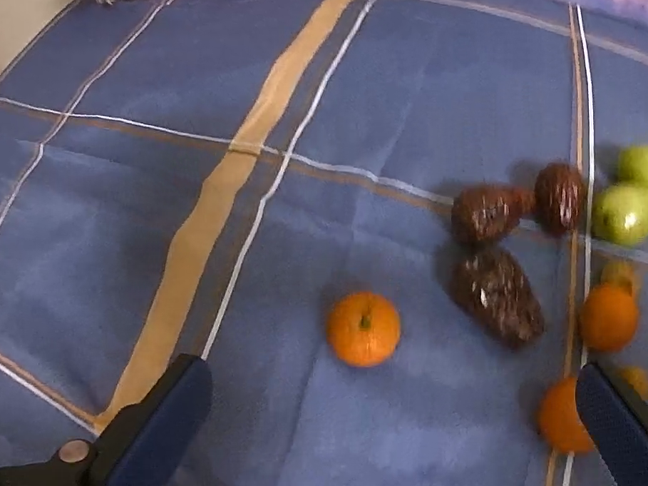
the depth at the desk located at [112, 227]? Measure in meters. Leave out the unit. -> 0.248
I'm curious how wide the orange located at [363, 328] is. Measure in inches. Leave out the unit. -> 1.4
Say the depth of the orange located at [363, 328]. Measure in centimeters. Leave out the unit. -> 19.7
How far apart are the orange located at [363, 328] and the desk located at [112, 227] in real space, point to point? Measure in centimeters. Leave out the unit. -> 18.4
